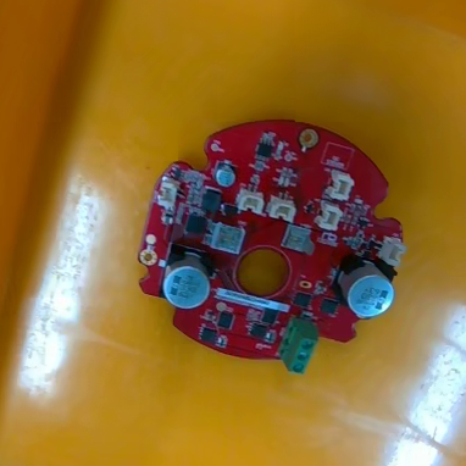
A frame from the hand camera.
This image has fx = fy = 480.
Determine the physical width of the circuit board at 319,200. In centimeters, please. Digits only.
8.8
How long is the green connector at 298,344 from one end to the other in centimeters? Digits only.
2.0
